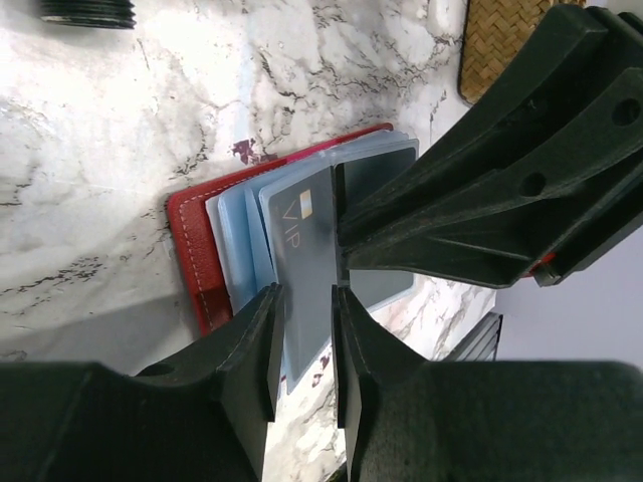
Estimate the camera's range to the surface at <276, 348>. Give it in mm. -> The depth is 130 mm.
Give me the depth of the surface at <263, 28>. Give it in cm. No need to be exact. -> It's 15 cm away.
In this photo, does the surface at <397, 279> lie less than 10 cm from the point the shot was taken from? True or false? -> False
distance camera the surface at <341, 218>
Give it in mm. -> Estimated at 186 mm.
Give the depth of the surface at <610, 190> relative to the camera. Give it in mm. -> I'd say 131 mm.
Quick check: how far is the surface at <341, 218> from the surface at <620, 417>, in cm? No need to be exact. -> About 16 cm, straight-line.
